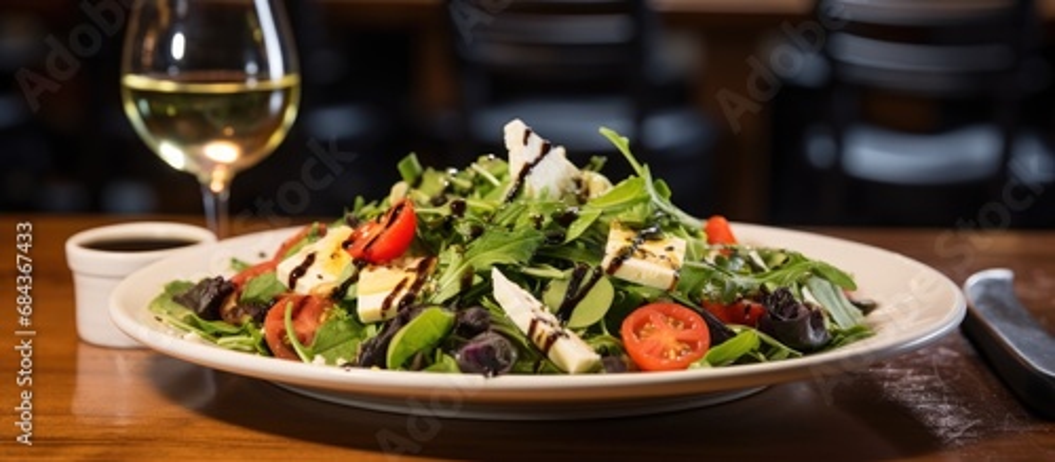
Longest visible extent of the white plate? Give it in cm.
26.4 cm
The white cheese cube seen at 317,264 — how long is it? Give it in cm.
2.8 cm
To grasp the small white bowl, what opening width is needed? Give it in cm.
5.2 cm
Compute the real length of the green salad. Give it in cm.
23.6 cm
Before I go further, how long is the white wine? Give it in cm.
6.7 cm
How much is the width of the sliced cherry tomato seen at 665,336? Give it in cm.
2.9 cm
